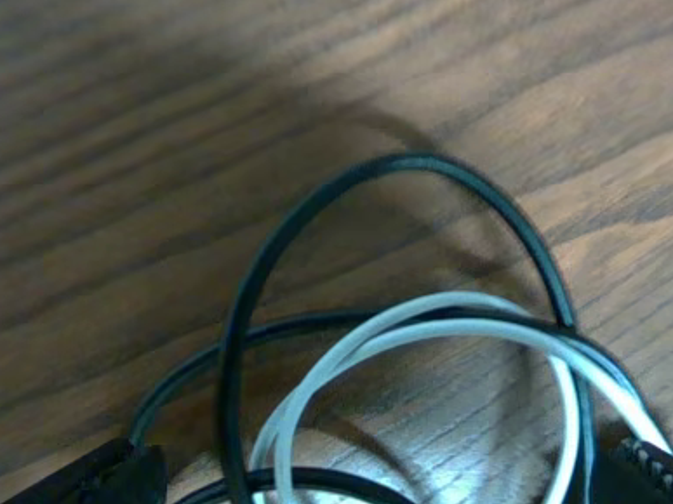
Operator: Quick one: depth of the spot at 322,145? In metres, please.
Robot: 0.136 m
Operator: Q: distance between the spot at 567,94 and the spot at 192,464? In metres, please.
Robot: 0.129 m
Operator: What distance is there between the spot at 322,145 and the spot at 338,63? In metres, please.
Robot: 0.020 m
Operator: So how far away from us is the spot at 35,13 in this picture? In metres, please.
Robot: 0.131 m
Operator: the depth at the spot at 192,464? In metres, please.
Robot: 0.126 m
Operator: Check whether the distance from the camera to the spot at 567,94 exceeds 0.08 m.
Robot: Yes
